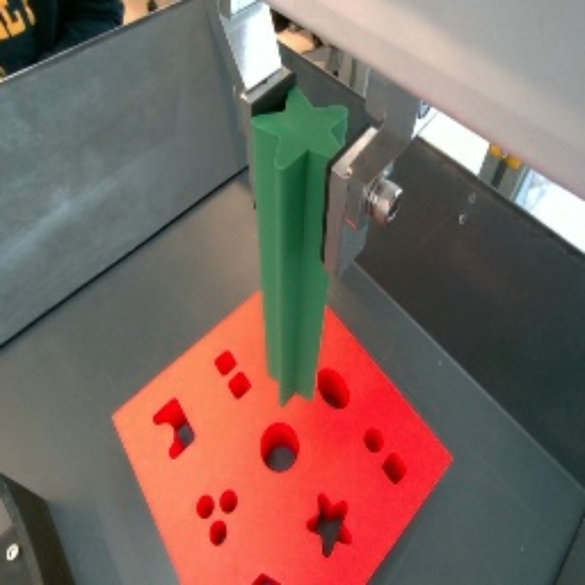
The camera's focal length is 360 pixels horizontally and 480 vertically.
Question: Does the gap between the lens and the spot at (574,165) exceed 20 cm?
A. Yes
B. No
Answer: B

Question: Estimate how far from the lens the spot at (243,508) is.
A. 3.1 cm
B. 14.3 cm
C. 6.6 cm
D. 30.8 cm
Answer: D

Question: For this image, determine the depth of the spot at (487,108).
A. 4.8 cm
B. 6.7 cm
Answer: B

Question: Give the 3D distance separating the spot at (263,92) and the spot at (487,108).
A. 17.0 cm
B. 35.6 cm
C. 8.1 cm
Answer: C

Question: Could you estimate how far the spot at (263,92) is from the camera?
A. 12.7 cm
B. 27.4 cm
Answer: A

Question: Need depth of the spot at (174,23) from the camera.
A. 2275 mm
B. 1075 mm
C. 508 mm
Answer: C

